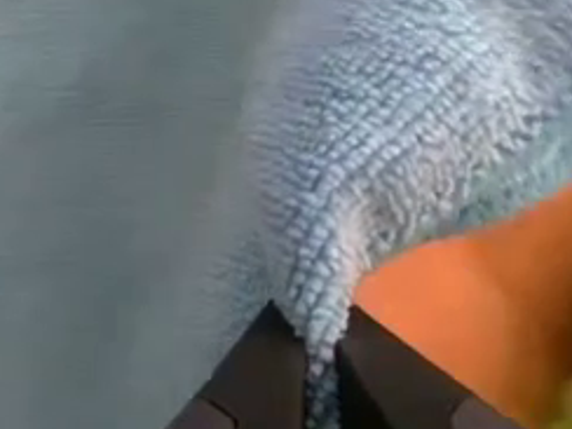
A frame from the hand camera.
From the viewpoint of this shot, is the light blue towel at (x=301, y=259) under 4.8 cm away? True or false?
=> false
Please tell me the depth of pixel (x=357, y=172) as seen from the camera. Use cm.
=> Roughly 10.0 cm.
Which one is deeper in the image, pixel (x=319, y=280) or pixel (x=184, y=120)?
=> That would be pixel (x=184, y=120).
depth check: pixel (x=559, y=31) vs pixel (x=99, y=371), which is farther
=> Pixel (x=99, y=371) lies farther out.
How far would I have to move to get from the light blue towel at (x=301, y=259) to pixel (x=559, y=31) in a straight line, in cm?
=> Estimated: 5.3 cm.
